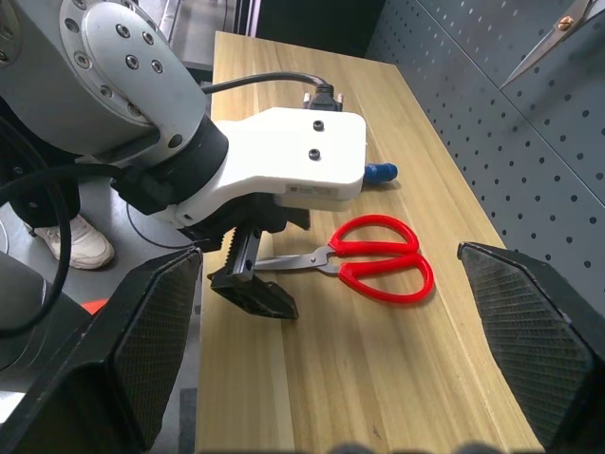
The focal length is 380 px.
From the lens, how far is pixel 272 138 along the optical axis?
18.3cm

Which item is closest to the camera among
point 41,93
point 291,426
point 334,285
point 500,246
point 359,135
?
point 41,93

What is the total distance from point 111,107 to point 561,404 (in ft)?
0.506

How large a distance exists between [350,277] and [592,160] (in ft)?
0.680

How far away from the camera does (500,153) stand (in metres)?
0.380

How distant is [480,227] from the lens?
0.381m

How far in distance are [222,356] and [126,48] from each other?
18.1 centimetres

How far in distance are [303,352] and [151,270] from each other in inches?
7.52

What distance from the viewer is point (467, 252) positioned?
0.105 m

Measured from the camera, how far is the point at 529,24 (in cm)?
35.1

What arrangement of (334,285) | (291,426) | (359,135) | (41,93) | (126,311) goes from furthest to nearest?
(334,285), (291,426), (359,135), (41,93), (126,311)

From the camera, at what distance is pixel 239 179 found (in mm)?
175

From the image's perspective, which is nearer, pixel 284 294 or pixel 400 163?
pixel 284 294

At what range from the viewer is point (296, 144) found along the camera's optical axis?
179 millimetres

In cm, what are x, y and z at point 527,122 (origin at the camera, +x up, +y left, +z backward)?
(9.8, -20.9, -34.8)

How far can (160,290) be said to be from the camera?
77 mm

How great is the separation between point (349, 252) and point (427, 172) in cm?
17.4

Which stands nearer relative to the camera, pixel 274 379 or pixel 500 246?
pixel 274 379

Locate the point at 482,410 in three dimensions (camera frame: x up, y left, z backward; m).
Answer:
(-0.125, -0.122, -0.253)

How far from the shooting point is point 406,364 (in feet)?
0.864

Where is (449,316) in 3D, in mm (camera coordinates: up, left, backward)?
(-72, -118, -301)

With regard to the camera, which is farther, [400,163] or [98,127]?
[400,163]

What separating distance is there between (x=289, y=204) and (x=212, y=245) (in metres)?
0.058
